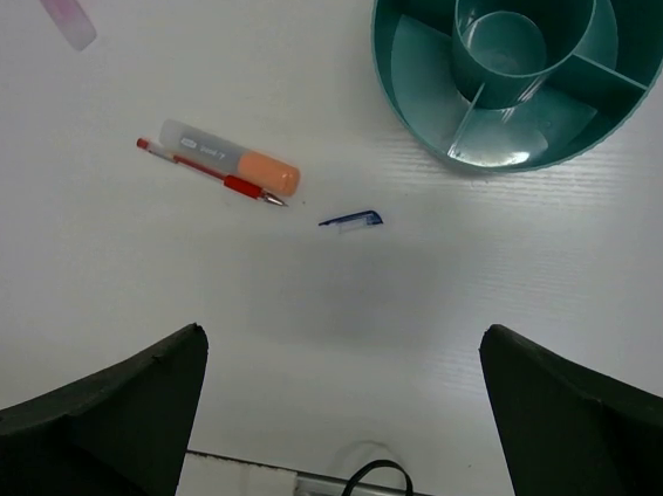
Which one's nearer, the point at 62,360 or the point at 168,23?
the point at 168,23
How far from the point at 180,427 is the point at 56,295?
380 mm
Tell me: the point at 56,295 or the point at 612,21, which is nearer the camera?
the point at 612,21
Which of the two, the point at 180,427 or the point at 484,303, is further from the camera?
the point at 484,303
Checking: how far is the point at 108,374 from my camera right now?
101 mm
